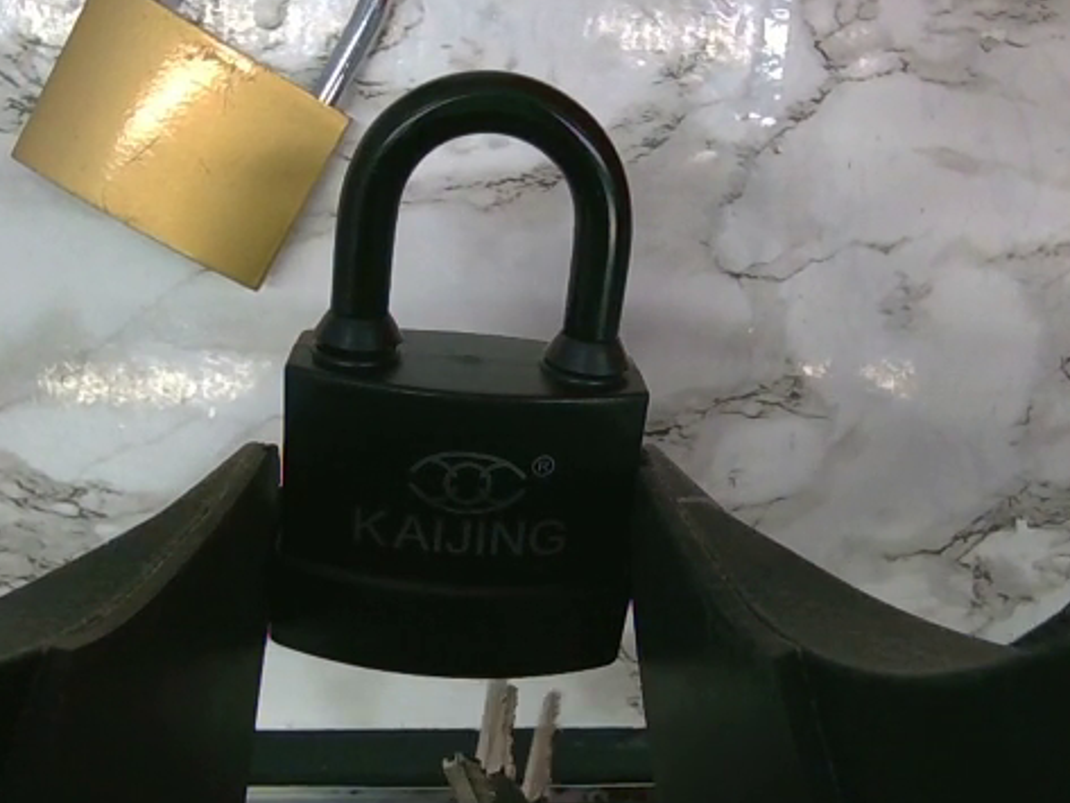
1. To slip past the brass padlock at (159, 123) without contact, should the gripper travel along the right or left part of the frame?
right
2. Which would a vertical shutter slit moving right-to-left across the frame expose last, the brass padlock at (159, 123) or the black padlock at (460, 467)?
the brass padlock
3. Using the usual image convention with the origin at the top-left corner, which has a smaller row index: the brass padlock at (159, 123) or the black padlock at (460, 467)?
the brass padlock
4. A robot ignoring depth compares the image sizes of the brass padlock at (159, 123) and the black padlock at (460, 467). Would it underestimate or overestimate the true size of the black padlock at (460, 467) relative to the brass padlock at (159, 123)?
overestimate
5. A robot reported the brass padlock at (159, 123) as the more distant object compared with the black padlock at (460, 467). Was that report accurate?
yes
